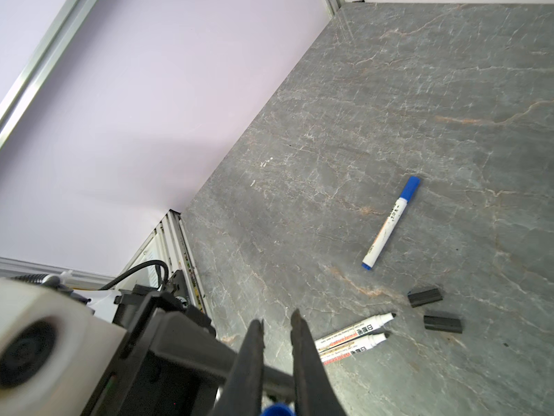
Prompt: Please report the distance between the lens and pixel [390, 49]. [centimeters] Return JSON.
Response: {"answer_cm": 44.6}

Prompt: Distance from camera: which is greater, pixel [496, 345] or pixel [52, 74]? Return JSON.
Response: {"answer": "pixel [52, 74]"}

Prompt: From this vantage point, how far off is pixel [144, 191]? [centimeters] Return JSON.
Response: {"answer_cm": 63.8}

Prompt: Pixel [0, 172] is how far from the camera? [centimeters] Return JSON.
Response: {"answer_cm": 48.0}

